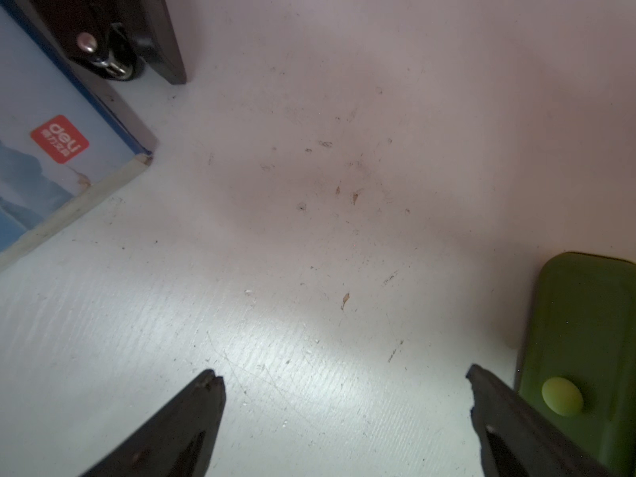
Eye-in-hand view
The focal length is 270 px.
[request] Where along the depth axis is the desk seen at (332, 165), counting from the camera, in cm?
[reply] ~16.1 centimeters
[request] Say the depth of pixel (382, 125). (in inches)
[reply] ~6.5 inches
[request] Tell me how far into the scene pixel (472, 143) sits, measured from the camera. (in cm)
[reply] ~18.4 centimeters
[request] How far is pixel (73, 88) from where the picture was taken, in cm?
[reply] ~11.6 centimeters
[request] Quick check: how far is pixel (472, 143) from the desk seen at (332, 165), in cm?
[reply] ~10.9 centimeters
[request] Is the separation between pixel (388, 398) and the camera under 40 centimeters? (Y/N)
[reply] Y
